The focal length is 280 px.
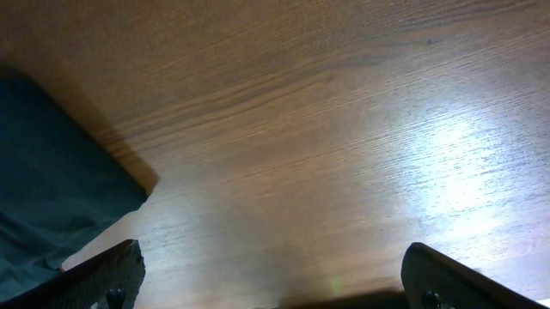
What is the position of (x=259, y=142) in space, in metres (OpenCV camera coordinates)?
(-0.013, -0.012, 0.301)

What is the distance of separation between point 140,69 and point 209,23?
0.278 ft

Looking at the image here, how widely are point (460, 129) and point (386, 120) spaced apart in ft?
0.247

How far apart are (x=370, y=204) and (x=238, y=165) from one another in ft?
0.526

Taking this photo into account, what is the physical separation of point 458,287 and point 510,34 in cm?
27.2

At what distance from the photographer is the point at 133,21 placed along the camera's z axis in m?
0.257

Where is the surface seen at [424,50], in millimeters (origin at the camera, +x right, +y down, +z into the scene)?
(138, -94, 250)

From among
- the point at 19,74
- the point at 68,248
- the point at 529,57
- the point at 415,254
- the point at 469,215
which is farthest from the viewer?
the point at 68,248

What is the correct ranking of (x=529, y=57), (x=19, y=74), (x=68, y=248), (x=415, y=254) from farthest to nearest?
(x=68, y=248), (x=19, y=74), (x=529, y=57), (x=415, y=254)

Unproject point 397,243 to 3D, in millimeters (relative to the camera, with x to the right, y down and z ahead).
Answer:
(156, 112, 346)

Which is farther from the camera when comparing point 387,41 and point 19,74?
point 19,74

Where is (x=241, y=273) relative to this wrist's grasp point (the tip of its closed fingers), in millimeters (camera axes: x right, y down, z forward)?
(-44, 132, 293)

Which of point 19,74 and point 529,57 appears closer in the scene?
point 529,57

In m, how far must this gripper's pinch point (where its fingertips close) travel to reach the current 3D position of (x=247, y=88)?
0.209

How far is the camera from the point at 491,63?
0.251m

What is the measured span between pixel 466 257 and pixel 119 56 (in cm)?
46.2

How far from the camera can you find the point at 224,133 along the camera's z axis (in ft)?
0.979

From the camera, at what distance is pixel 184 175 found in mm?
325

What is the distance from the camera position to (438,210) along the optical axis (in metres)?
0.322

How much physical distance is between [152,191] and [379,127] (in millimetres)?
271

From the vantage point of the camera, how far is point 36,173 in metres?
0.310

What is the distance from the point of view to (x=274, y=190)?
0.326 m

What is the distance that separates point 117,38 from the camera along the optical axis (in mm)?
265

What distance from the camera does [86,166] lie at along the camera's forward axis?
312 mm

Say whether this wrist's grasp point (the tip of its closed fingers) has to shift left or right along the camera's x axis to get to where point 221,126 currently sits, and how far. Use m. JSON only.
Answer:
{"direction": "left", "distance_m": 0.054}

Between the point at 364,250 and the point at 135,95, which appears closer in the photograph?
the point at 135,95

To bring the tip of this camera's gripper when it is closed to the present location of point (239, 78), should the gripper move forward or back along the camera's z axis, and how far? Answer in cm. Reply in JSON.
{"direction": "forward", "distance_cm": 17.8}
